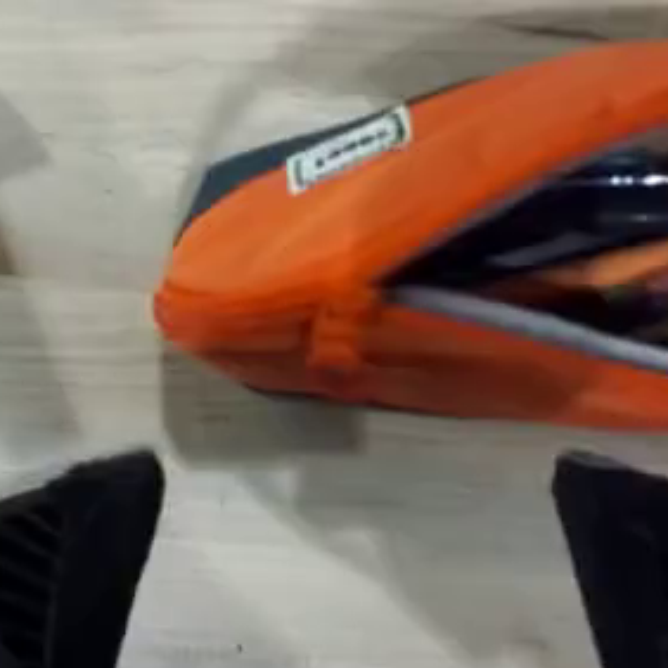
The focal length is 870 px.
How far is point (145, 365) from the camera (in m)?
0.303
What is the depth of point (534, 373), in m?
0.205
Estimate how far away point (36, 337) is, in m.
0.302
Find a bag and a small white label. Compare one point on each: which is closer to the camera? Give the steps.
Bag: pixel (339, 257), depth: about 19.5 cm
Small white label: pixel (382, 133), depth: about 23.5 cm
Compare the depths: 19.5 < 23.5
Answer: bag
